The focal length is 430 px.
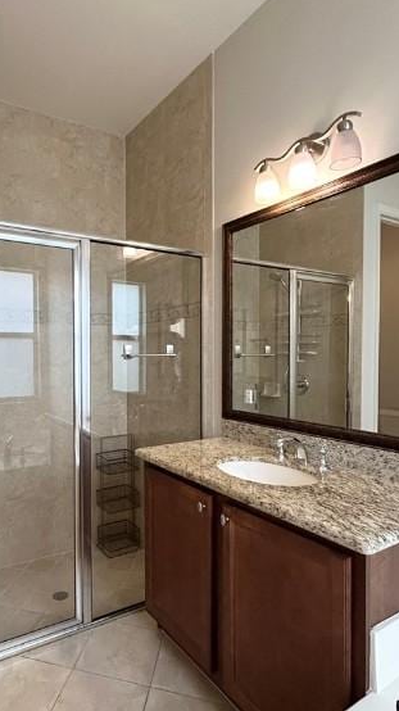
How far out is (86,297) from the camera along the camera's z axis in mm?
2083

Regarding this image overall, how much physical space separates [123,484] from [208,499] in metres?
1.22

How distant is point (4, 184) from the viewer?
2.59m

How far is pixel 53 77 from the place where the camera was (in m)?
2.39

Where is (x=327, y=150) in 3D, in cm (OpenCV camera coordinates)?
(48, -77, 165)

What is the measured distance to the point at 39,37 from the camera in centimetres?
210

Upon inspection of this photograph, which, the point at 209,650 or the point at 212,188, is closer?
the point at 209,650

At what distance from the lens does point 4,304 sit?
2.29 metres

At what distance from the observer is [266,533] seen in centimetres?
125

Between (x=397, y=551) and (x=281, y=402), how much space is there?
34.7 inches

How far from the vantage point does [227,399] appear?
216 cm

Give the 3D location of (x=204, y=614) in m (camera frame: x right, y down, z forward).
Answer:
(0.02, 0.93, 1.52)

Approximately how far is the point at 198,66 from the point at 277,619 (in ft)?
8.52

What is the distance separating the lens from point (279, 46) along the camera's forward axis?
6.20ft

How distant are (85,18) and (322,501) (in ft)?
7.50

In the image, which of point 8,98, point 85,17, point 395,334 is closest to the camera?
point 395,334

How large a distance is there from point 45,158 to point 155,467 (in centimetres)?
213

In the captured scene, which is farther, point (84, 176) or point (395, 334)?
point (84, 176)

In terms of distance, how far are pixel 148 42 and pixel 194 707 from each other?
2.94 metres

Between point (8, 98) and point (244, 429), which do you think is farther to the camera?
point (8, 98)

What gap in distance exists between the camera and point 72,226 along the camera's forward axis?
2.86 meters

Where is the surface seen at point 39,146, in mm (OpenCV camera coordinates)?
(-1021, -1320, 2725)

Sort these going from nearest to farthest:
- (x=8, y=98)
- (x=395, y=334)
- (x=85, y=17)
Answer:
(x=395, y=334) < (x=85, y=17) < (x=8, y=98)
